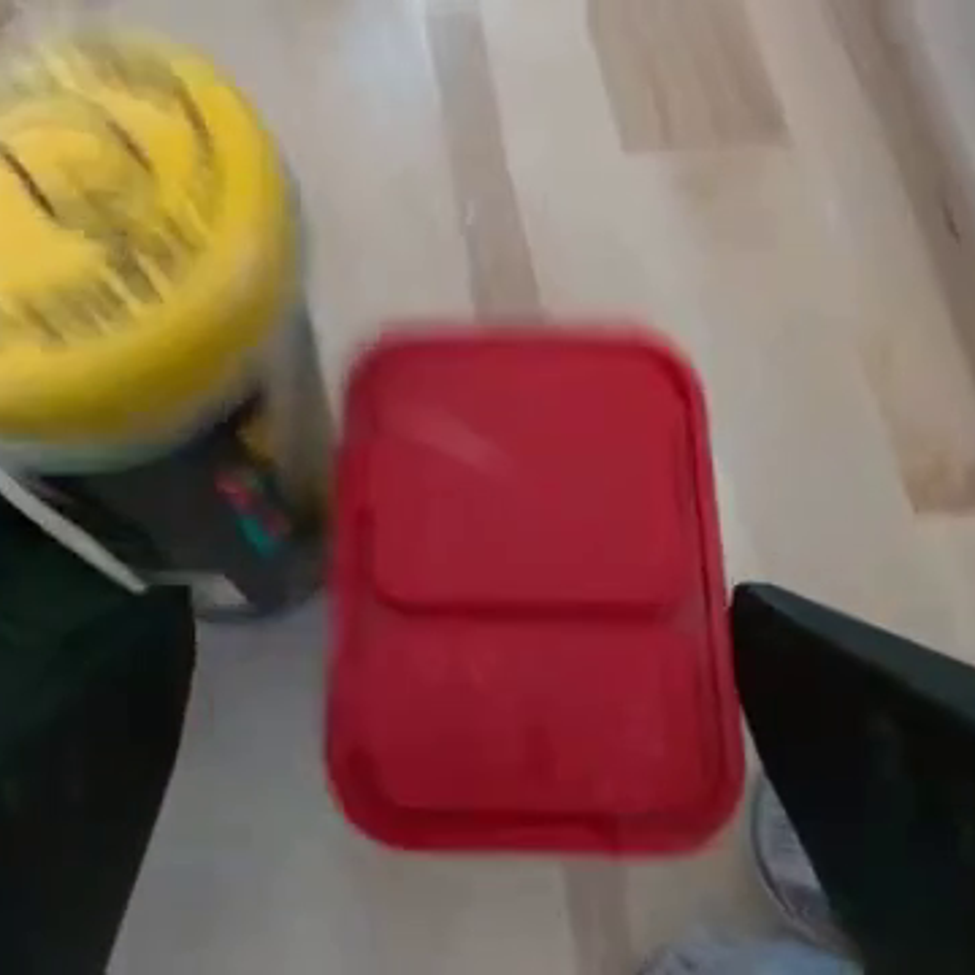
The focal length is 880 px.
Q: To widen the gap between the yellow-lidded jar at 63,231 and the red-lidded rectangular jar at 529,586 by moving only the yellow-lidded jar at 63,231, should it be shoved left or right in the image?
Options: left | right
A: left
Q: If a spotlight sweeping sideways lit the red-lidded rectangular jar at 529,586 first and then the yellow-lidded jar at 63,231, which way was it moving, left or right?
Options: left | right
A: left
